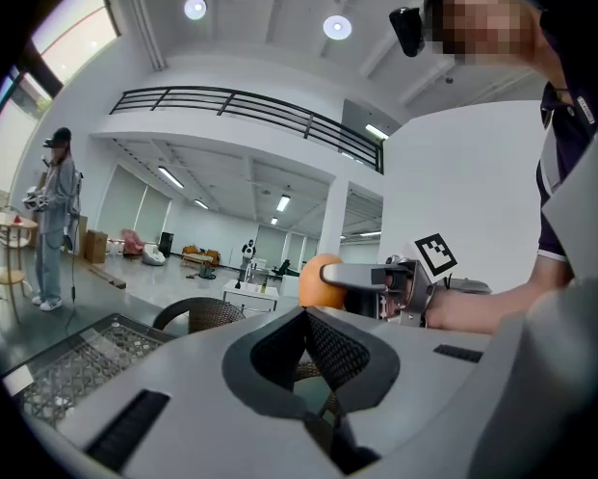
which one closer to camera, the spot at pixel (381, 243) or the orange food at (318, 283)?
the orange food at (318, 283)
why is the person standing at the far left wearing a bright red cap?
the cap is black, not red
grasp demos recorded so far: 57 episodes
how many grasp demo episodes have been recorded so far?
57 episodes have been recorded so far.
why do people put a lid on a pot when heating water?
The lid traps heat and steam, so the water boils faster.
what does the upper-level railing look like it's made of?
black-painted metal
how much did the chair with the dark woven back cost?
Can't tell the chair's price from a photo.
